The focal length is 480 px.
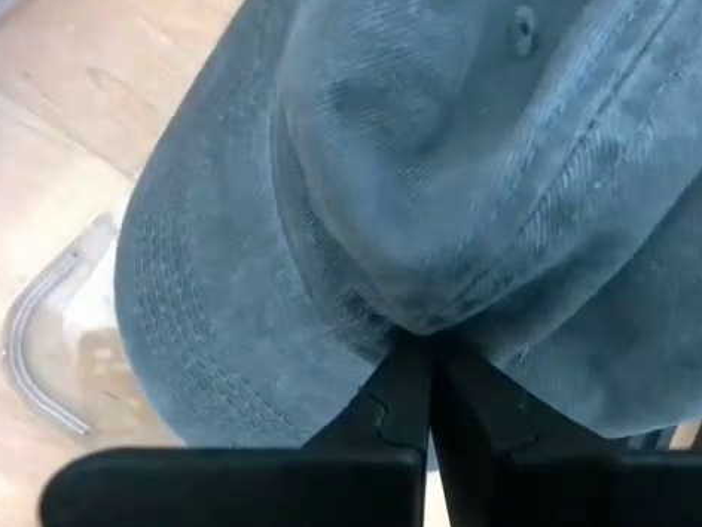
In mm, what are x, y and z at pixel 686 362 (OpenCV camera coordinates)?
(75, 22, 103)

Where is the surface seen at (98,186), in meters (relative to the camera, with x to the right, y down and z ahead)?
(-0.071, -0.022, 0.139)

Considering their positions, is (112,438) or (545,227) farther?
(112,438)

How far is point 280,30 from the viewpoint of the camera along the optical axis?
3.97 inches

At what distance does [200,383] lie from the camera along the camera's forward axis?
112mm

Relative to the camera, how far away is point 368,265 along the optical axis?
95 millimetres

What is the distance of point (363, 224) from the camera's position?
0.306 ft

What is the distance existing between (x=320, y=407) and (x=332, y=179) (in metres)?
0.051

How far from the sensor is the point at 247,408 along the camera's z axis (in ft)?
0.368

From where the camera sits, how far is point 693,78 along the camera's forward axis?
8.4 centimetres

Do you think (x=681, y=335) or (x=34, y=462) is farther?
(x=34, y=462)

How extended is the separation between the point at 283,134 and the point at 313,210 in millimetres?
17

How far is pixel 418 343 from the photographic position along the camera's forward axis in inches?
3.75

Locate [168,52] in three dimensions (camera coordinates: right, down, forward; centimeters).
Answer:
(-5.3, -6.2, 14.3)

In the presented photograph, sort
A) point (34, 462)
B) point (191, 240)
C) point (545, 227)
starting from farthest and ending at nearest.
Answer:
point (34, 462)
point (191, 240)
point (545, 227)

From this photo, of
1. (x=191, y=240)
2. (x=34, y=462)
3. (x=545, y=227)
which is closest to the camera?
(x=545, y=227)

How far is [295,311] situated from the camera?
0.349 ft

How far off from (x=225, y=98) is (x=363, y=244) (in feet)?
0.149

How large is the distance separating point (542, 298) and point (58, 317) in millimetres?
127

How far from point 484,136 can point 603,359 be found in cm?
6.0

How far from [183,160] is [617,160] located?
3.50 inches

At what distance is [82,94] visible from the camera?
5.41 inches

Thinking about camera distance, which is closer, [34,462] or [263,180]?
[263,180]
